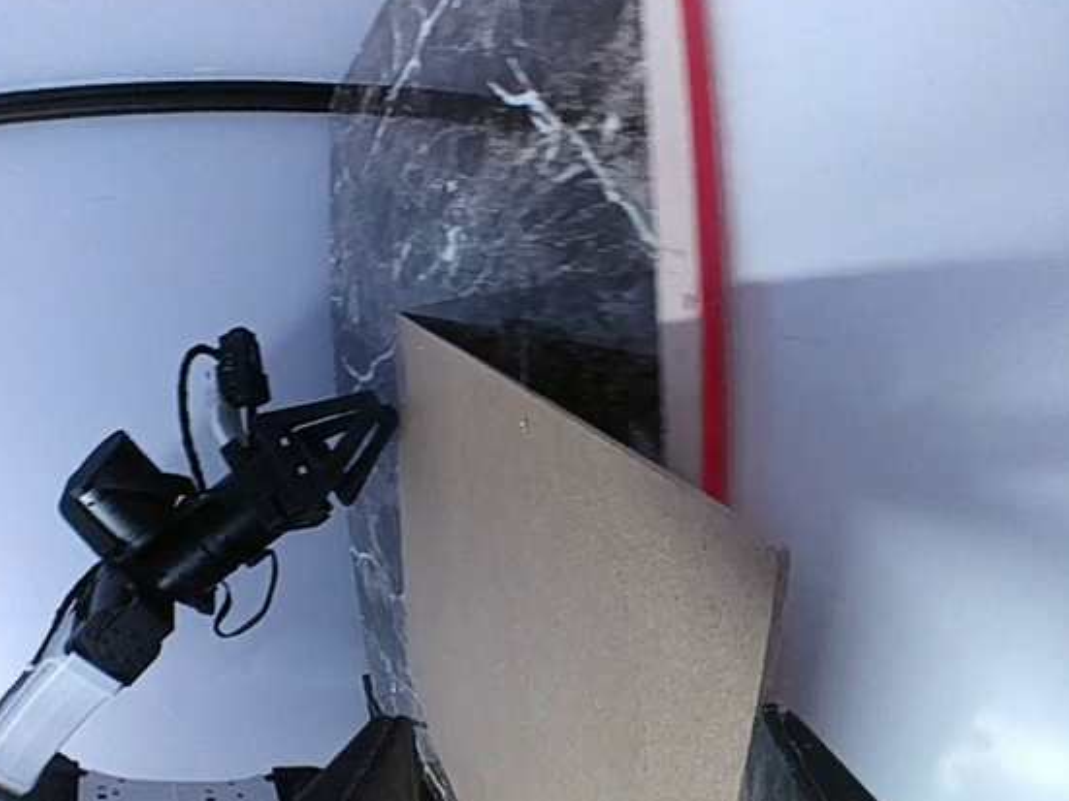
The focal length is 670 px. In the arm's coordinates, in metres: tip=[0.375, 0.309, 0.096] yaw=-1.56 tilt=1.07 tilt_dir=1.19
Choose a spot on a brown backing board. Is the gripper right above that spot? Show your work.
Brown backing board: at (594, 604)
Going straight down, the gripper lands at: (742, 690)
Gap right in the picture ≈ -0.063 m
Gap up in the picture ≈ -0.006 m (measured in the arm's xy plane; from this camera angle, the point appears above the landing spot)
Picture right, in the arm's axes = (cos(yaw), sin(yaw)) = (cos(-1.56), sin(-1.56)) = (0.011, -1.000)
Picture up, in the arm's axes = (-sin(yaw), cos(yaw)) = (1.000, 0.011)
Move = gap right × picture right + gap up × picture up = -0.063 × (0.011, -1.000) + (-0.006) × (1.000, 0.011) = (-0.007, 0.063) m
Target = tip + move = (0.375, 0.309) + (-0.007, 0.063) = (0.368, 0.372) m
Distance to move = √((-0.007)² + 0.063²) = 0.063 m
Lined up (within 0.02 m)? 0.063 ≥ 0.02, so no
